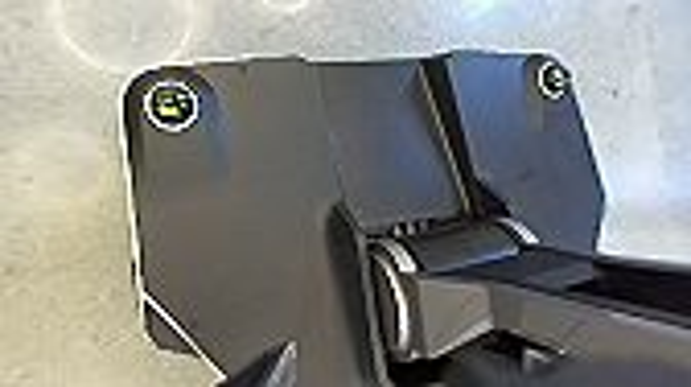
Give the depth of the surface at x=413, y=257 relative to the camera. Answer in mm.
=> 374 mm
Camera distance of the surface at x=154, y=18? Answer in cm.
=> 68.3 cm
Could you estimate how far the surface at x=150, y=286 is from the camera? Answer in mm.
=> 384 mm
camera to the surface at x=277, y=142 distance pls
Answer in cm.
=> 43.8 cm
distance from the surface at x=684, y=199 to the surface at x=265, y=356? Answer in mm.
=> 1432 mm
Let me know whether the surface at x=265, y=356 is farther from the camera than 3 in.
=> Yes
